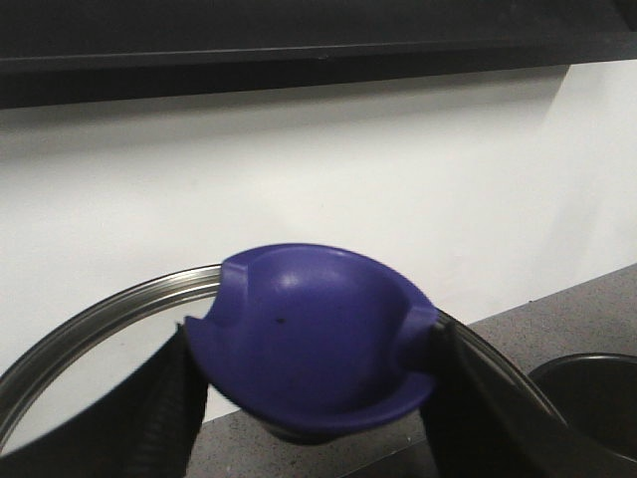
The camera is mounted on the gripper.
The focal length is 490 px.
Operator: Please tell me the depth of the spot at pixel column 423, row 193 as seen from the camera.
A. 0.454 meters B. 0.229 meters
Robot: A.
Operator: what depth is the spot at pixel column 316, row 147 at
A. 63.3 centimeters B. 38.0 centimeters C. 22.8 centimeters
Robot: B.
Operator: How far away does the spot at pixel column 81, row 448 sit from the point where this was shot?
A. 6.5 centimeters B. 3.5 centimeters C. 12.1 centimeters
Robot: A.
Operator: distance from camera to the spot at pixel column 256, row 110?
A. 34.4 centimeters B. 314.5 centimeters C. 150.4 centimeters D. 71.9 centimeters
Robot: A.
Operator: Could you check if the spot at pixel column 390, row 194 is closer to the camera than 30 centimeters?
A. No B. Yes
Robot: A.
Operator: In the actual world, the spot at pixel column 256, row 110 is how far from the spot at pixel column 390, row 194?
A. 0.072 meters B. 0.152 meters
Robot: B.
